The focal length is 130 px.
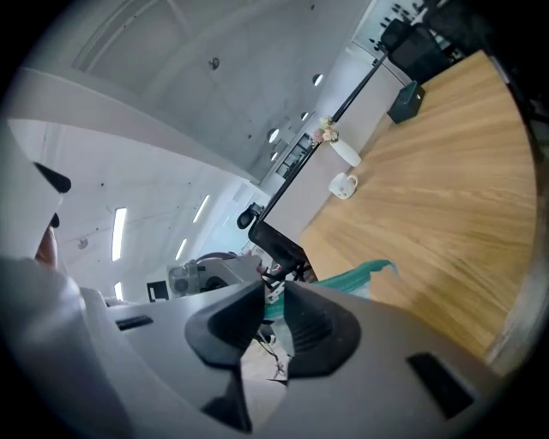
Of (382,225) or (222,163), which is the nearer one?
(382,225)

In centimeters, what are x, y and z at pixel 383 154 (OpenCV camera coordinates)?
(47.9, -27.2, 43.5)

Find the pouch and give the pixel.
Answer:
(364, 274)

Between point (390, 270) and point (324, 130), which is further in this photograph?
point (324, 130)

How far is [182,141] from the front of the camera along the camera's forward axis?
1.08 metres

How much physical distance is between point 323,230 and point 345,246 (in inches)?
7.37

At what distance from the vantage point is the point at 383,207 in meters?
0.31

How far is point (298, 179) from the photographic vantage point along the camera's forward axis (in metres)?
0.72

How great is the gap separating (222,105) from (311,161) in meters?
3.38

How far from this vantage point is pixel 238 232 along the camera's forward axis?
17.809 feet

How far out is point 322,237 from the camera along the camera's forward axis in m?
0.53

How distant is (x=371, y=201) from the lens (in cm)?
37.5

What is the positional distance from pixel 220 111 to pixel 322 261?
3855 millimetres

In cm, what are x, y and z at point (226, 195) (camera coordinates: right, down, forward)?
(-200.4, -92.9, 527.6)

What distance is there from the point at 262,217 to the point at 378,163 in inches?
25.86

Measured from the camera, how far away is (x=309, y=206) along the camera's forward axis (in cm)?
75.3

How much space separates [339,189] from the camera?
51.5 centimetres

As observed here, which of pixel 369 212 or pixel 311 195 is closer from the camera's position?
pixel 369 212
